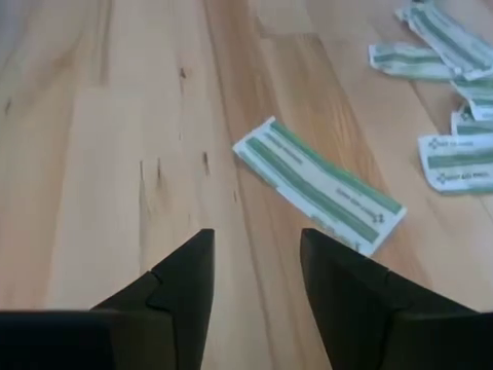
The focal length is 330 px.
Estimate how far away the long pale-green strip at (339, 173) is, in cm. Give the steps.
True size ≈ 8.1 cm
Edge pixels: (271, 127), (398, 212)
Size in pixels = √((398 - 271)² + (212 - 127)²) = 153 px
Depth = focal length · true size / size in pixels = 330 · 8.1 / 153 = 17.5 cm
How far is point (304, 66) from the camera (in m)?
0.226
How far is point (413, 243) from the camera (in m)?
0.158
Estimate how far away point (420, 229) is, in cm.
16.2
